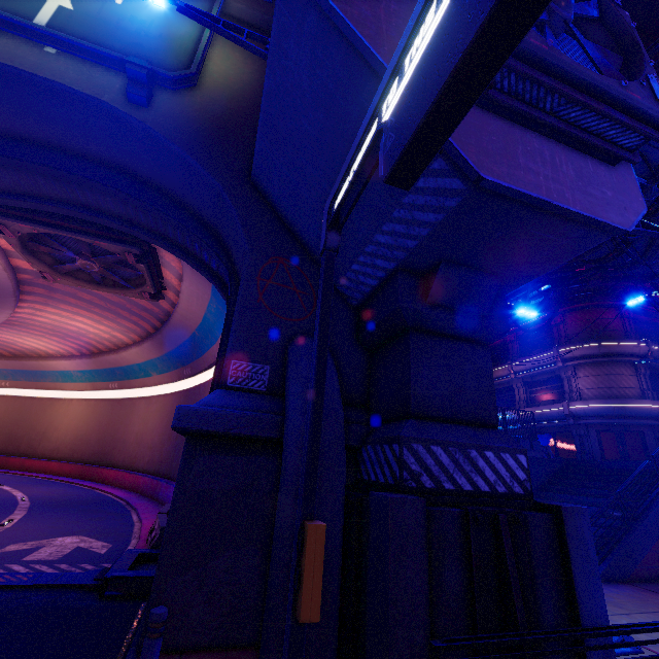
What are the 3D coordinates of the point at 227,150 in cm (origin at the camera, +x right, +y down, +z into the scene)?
(-304, -531, 979)

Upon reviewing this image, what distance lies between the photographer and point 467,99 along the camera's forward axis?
236 cm

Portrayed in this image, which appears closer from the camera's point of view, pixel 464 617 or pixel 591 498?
pixel 464 617

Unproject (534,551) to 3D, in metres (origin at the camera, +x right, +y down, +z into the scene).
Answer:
(3.45, 3.73, 5.54)

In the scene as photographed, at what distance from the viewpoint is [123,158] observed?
10734mm

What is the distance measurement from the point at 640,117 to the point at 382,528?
7.81 meters

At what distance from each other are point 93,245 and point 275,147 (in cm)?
1146

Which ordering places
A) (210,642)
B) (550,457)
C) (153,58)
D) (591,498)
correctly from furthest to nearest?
(550,457) > (591,498) > (153,58) > (210,642)

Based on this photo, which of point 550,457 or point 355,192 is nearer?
point 355,192

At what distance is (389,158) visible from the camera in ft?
10.0

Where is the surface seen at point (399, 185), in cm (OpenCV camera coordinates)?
(66, -137, 313)

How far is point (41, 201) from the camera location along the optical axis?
12156 millimetres

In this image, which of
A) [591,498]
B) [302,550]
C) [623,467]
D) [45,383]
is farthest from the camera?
[45,383]

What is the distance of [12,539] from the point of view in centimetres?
1155

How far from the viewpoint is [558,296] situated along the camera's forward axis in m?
27.1

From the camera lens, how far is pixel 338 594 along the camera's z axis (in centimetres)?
552

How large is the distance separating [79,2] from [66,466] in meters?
37.0

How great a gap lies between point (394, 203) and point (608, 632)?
729 cm

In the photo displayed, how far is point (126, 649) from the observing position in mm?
5789

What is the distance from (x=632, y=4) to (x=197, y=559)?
80.8 metres

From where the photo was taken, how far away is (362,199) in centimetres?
686

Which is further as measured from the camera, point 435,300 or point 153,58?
point 153,58

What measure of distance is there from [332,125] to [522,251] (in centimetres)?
447
